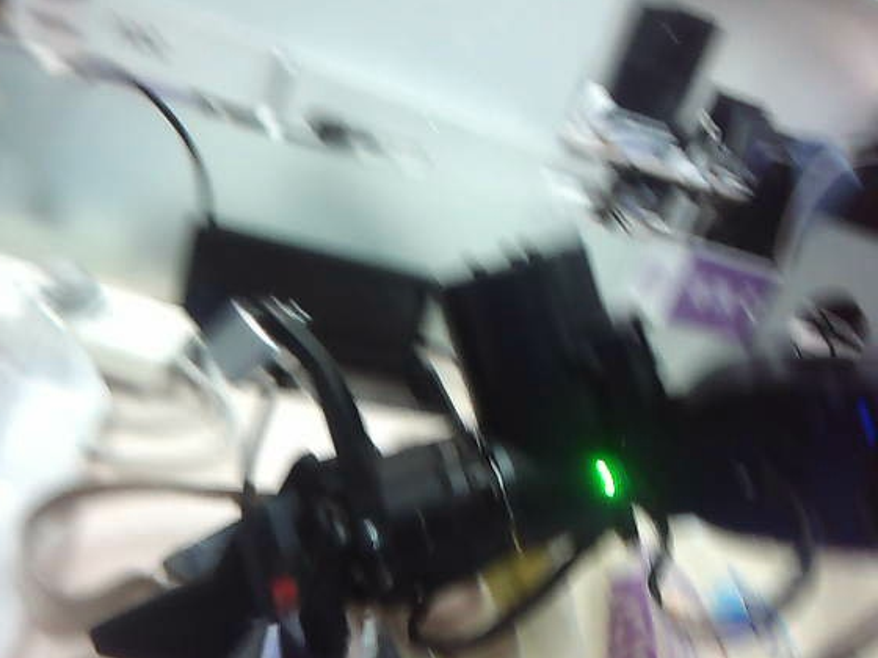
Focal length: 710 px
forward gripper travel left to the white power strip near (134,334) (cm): 36.3
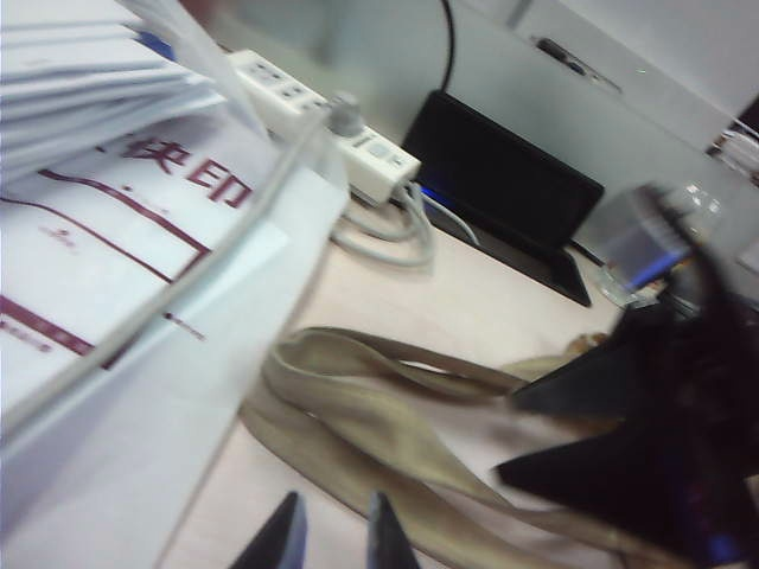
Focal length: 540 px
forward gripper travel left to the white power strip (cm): 38.2
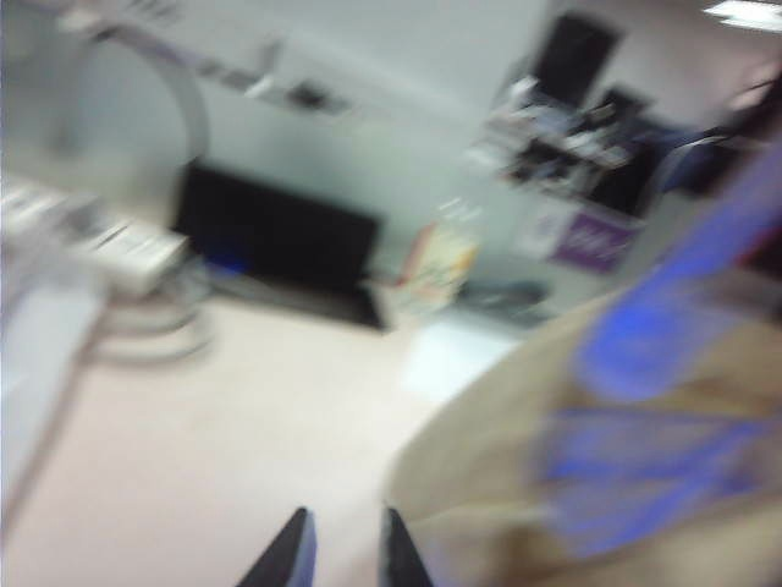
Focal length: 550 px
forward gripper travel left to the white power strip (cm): 35.7
